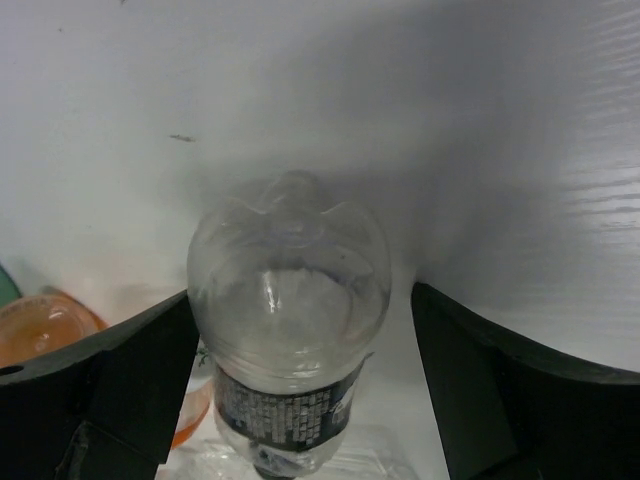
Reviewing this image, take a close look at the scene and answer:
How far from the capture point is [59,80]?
0.160m

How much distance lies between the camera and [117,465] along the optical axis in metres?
0.086

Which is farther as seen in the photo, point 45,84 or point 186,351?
point 45,84

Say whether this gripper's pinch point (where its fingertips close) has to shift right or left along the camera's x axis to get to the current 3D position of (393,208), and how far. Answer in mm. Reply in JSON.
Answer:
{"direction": "right", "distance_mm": 29}

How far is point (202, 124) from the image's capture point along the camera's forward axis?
0.146 meters

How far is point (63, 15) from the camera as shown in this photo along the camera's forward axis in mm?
143

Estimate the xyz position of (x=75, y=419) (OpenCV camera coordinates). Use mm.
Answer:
(-45, 33, 72)

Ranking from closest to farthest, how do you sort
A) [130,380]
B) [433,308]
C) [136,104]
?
1. [130,380]
2. [433,308]
3. [136,104]

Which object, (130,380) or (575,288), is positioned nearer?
(130,380)

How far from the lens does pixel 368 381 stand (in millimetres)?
187

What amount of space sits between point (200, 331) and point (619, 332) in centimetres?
14.0

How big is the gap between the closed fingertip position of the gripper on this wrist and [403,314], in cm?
4.0

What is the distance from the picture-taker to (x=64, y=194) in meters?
0.199

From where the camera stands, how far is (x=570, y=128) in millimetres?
102

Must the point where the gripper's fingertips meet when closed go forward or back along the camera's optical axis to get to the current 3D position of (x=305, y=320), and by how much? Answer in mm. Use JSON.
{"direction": "back", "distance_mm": 25}

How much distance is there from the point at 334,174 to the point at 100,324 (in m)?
0.195

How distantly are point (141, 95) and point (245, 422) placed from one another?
126 mm

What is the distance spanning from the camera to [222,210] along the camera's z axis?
0.163 m

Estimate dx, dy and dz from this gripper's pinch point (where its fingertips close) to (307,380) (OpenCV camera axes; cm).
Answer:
(0.1, 2.4, -2.5)

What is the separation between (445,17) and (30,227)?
0.245 metres

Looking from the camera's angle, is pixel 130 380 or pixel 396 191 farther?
pixel 396 191

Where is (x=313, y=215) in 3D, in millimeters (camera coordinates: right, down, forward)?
(-3, -10, 142)

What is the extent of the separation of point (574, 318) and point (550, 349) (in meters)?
0.055

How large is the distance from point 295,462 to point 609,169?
5.47 inches

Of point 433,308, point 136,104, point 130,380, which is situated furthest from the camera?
point 136,104

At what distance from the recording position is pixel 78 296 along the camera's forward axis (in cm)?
25.2

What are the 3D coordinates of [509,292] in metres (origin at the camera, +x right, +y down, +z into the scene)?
(0.064, 0.017, 0.134)
